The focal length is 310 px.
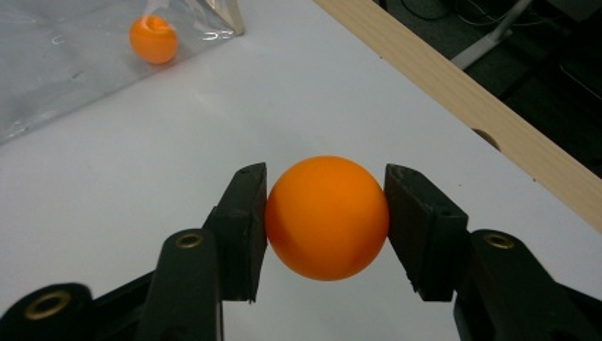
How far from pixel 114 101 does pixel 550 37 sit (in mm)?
1927

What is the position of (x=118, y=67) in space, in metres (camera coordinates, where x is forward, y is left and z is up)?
(0.287, 0.170, 0.096)

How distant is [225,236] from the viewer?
6.4cm

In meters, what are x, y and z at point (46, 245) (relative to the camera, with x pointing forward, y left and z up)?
(0.213, 0.177, -0.052)

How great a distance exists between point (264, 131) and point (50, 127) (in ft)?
0.575

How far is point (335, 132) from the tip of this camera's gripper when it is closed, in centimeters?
18.6

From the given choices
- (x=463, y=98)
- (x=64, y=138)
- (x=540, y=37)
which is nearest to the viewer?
(x=64, y=138)

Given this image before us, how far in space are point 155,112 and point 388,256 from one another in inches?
9.17

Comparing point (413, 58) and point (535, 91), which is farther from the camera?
point (535, 91)

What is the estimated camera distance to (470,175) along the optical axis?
0.960 feet

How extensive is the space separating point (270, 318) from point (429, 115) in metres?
0.245

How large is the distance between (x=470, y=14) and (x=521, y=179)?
1.551 meters

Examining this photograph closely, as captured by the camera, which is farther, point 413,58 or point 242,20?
point 413,58

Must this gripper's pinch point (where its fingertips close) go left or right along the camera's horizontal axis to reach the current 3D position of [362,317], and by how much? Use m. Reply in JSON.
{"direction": "right", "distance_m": 0.037}

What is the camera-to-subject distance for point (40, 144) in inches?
9.59

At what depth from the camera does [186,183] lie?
0.248m

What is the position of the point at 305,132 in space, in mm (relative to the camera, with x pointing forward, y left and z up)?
(287, -5, 35)

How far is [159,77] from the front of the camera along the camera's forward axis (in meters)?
0.289

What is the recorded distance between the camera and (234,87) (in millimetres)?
297

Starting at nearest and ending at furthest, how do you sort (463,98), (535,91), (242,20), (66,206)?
(66,206) → (242,20) → (463,98) → (535,91)

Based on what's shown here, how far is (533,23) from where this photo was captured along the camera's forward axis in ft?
4.668

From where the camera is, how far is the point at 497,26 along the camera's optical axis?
4.535 feet

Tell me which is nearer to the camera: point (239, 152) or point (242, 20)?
point (239, 152)

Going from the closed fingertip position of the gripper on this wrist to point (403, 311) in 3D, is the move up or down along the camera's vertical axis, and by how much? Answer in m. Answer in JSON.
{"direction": "down", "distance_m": 0.100}

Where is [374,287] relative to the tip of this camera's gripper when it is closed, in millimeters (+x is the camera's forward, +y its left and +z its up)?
(122, -47, -83)

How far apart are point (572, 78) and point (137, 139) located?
99.2 centimetres

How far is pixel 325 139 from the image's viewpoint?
0.286 metres
